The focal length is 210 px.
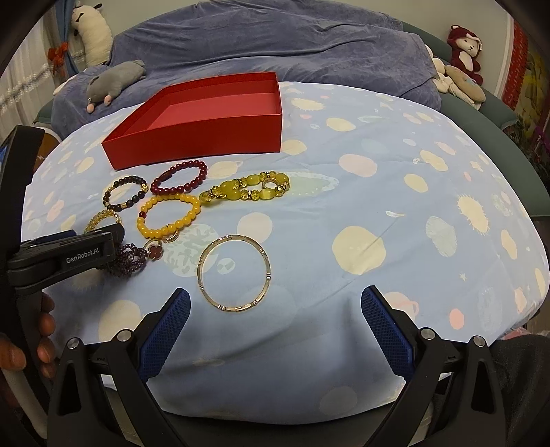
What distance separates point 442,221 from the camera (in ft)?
0.584

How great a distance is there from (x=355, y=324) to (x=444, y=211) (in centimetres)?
17.4

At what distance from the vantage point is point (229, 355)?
11.6 centimetres

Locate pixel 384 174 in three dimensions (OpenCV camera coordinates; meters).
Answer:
(0.126, -0.066, 0.219)

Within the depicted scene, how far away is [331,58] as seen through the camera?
0.865 metres

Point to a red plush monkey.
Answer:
(464,47)

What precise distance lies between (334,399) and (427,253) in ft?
0.469

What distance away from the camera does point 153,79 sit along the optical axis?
2.581ft

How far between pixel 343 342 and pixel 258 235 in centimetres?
10.3

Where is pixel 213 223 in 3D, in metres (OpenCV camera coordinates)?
(-0.053, -0.006, 0.178)

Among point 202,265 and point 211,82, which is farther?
point 211,82

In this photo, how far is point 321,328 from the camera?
12.6 cm

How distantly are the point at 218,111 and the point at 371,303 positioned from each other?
0.357 metres

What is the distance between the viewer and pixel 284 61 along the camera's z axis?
79.5cm

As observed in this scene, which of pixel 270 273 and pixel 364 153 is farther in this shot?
pixel 364 153

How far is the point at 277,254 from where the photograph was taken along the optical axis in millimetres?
160

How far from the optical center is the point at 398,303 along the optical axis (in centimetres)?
13.2

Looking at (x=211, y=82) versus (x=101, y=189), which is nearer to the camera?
(x=101, y=189)
